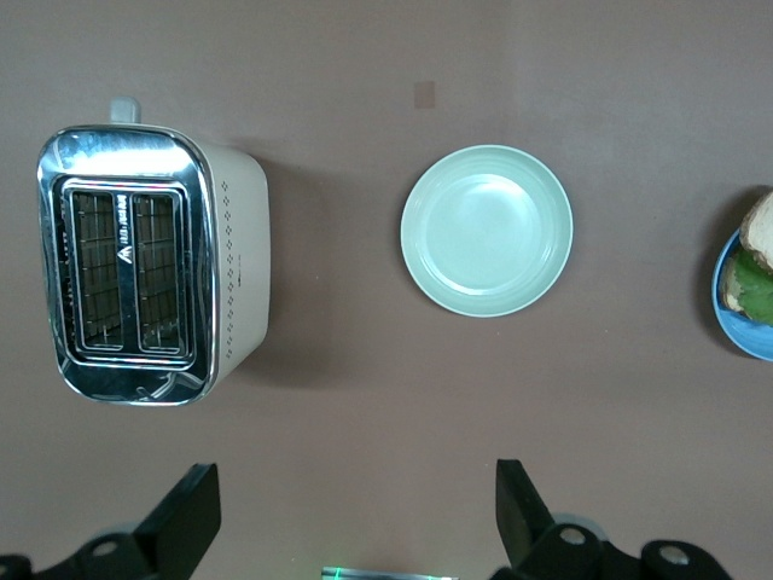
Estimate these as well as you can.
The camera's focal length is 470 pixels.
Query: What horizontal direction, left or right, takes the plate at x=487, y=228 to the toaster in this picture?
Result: left
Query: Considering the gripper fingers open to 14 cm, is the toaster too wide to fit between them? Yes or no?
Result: yes
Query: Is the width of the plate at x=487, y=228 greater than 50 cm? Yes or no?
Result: no
